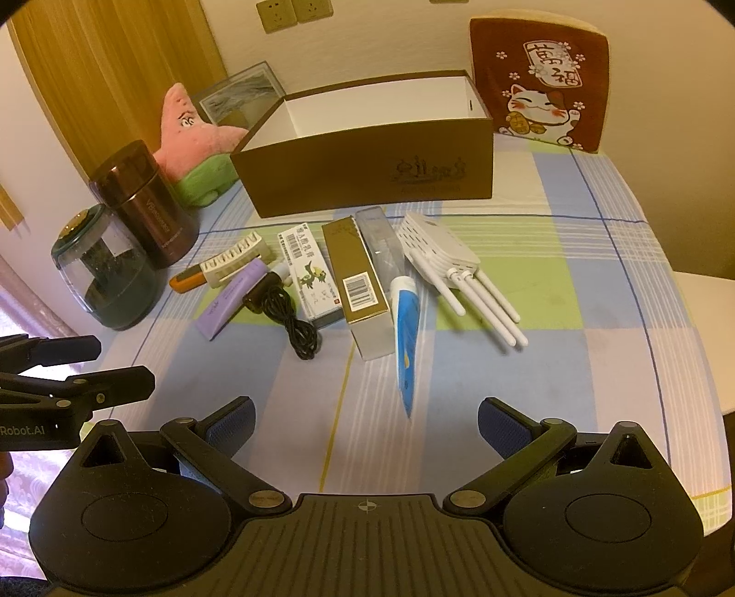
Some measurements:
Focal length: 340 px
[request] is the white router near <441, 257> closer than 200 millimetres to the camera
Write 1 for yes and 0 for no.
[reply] 0
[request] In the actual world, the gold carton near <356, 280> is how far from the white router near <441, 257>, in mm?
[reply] 80 millimetres
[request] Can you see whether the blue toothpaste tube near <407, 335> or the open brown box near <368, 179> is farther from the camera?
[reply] the open brown box
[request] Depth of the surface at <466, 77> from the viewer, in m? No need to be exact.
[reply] 0.45 metres
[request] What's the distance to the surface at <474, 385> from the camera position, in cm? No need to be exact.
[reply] 28 centimetres
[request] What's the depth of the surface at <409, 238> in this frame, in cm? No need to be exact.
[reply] 34 centimetres
